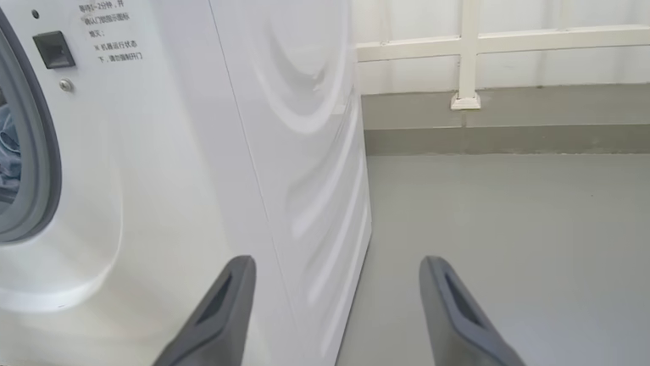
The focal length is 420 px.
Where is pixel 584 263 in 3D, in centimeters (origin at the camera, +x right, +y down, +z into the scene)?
(39.9, 12.4, 62.5)

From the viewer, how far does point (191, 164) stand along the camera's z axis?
25.3cm

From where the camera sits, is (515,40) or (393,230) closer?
(393,230)

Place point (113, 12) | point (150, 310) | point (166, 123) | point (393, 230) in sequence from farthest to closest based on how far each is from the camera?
1. point (393, 230)
2. point (150, 310)
3. point (166, 123)
4. point (113, 12)

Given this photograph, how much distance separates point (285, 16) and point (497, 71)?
866 mm

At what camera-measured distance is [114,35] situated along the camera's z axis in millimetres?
218

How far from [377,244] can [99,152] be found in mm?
533

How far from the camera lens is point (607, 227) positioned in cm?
68.5

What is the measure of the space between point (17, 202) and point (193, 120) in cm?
21.7

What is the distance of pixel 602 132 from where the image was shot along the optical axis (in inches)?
33.94

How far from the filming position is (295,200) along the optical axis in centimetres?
38.3

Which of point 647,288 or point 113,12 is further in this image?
point 647,288

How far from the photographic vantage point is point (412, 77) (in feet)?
3.55

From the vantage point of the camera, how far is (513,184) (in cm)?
82.9

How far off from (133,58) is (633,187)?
0.87m

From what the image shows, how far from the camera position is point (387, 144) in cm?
99.4

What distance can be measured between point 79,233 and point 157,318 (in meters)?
0.10

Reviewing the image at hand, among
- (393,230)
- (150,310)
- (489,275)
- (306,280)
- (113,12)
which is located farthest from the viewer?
(393,230)

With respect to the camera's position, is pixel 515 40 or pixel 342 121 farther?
pixel 515 40

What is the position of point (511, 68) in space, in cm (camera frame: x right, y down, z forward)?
(46.9, -28.7, 104.4)

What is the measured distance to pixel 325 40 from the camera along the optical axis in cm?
44.5

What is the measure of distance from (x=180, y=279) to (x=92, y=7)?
0.643 feet

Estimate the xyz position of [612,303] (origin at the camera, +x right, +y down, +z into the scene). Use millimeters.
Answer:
(397, 166, 556)
